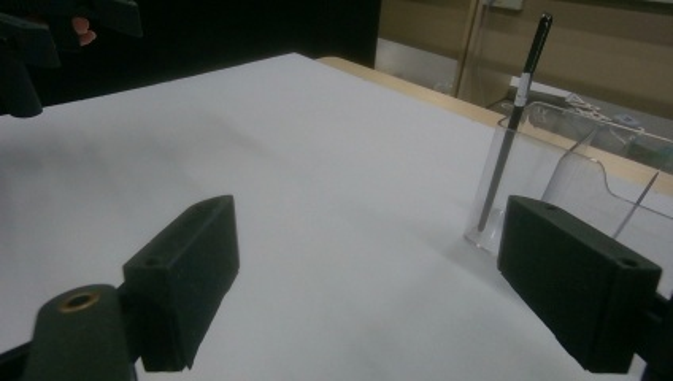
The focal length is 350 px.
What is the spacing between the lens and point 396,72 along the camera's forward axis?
7.958 ft

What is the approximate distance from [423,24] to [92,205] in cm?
179.8

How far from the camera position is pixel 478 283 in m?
0.25

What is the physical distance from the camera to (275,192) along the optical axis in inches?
12.80

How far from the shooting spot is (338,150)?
0.39 meters

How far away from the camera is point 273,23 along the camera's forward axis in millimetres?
1118

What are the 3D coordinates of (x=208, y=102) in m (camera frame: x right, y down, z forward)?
(-0.178, -0.126, 0.483)

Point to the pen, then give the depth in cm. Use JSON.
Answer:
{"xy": [513, 119], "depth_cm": 21.7}

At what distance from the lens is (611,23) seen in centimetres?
122.7

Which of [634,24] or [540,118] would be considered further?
[634,24]

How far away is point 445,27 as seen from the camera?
1.66 m

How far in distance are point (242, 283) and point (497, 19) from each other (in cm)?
168.9

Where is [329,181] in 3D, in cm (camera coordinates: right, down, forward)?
(-0.6, -1.0, 34.0)

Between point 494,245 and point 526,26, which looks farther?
point 526,26

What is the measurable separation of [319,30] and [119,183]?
43.39 inches

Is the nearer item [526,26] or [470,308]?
[470,308]

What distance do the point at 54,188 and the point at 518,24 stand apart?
1684mm

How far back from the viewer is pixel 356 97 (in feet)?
1.65
